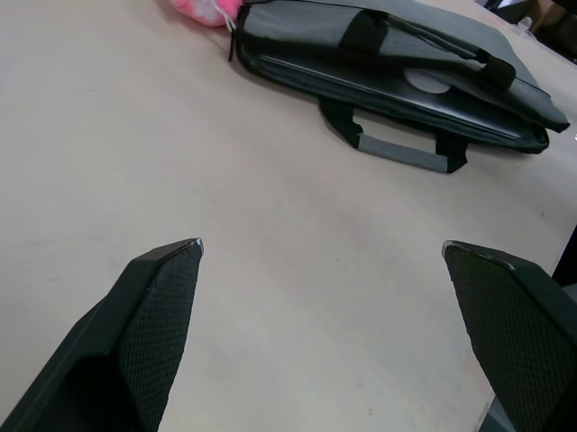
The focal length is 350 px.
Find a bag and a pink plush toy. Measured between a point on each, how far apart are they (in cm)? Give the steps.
Bag: pixel (352, 53), depth ~ 33.3 cm
Pink plush toy: pixel (215, 13), depth ~ 37.4 cm
Gap across the image ~ 15.2 cm
Depth gap = 37.4 - 33.3 = 4.1 cm
Straight-line distance = sqrt(gap across the image**2 + depth gap**2) = sqrt(15.2**2 + 4.1**2) = 15.7 cm
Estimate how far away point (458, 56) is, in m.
0.353
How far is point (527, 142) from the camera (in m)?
0.388
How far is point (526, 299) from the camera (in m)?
0.068
